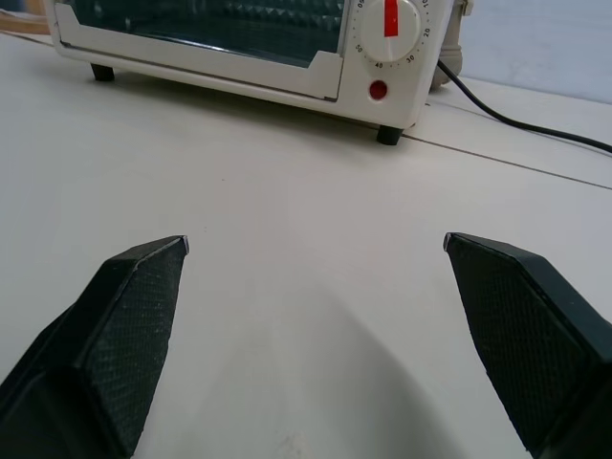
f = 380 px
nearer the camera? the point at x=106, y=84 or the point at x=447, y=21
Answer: The point at x=447, y=21
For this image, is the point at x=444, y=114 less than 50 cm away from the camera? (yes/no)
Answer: Yes
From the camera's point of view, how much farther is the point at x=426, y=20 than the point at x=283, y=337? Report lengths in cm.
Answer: ~11.8 cm
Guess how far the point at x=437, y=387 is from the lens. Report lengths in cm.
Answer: ~11.0 cm
